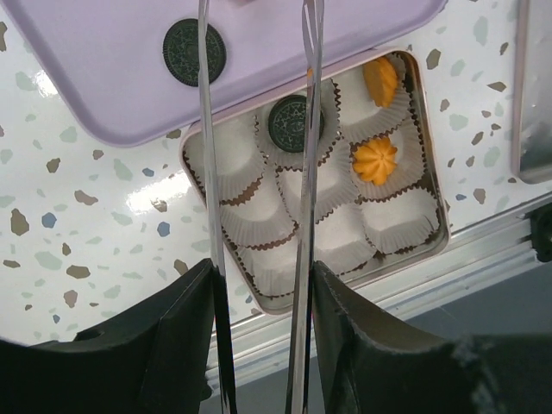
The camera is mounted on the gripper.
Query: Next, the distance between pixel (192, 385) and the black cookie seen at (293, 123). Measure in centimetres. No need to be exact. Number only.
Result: 21
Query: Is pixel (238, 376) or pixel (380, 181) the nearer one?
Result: pixel (380, 181)
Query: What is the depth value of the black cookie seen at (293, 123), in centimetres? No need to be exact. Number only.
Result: 27
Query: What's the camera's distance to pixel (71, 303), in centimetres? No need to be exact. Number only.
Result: 34
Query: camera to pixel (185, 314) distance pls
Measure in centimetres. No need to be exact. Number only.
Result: 9
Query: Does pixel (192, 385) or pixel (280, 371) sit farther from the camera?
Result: pixel (280, 371)
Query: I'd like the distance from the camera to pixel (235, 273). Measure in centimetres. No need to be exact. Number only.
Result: 35
